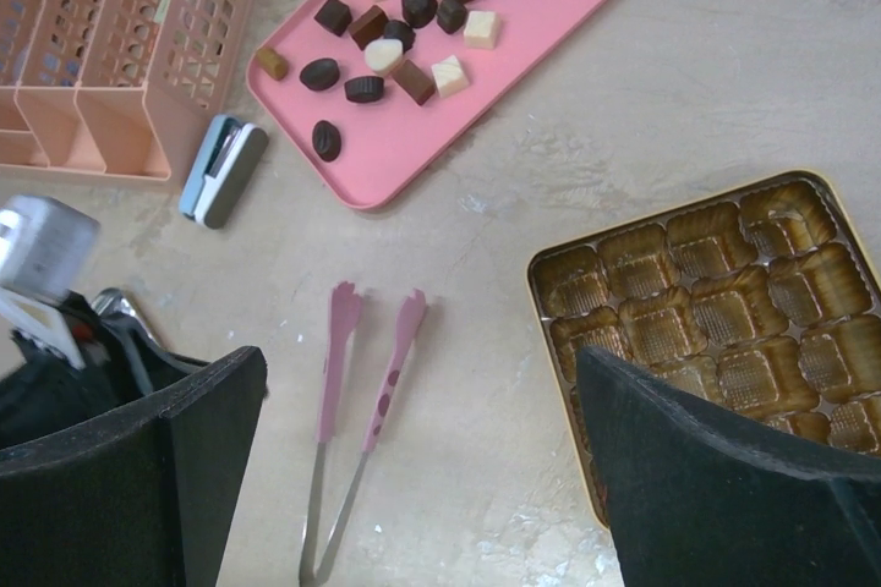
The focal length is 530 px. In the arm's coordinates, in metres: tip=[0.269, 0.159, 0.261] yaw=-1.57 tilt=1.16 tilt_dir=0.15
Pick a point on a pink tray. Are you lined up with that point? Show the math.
Pink tray: pixel (398, 133)
Spot straight below the gripper: (536, 403)
Gap right in the image ≈ -0.102 m
Gap up in the image ≈ 0.228 m
Image right, in the arm's axes = (cos(yaw), sin(yaw)) = (cos(-1.57), sin(-1.57)) = (0.001, -1.000)
Image up, in the arm's axes = (-sin(yaw), cos(yaw)) = (1.000, 0.001)
Move = gap right × image right + gap up × image up = -0.102 × (0.001, -1.000) + 0.228 × (1.000, 0.001) = (0.228, 0.102) m
New position = tip + move = (0.269, 0.159) + (0.228, 0.102) = (0.497, 0.261) m
Distance to move = √(0.228² + 0.102²) = 0.250 m
Lined up (within 0.02 m)? 0.250 ≥ 0.02, so no
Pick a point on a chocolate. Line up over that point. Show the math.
Chocolate: pixel (366, 88)
Spot straight below the gripper: (536, 403)
Gap right in the image ≈ -0.124 m
Gap up in the image ≈ 0.264 m
Image right, in the arm's axes = (cos(yaw), sin(yaw)) = (cos(-1.57), sin(-1.57)) = (0.001, -1.000)
Image up, in the arm's axes = (-sin(yaw), cos(yaw)) = (1.000, 0.001)
Move = gap right × image right + gap up × image up = -0.124 × (0.001, -1.000) + 0.264 × (1.000, 0.001) = (0.264, 0.124) m
New position = tip + move = (0.269, 0.159) + (0.264, 0.124) = (0.533, 0.283) m
Distance to move = √(0.264² + 0.124²) = 0.292 m
Already lined up (within 0.02 m)? 0.292 ≥ 0.02, so no
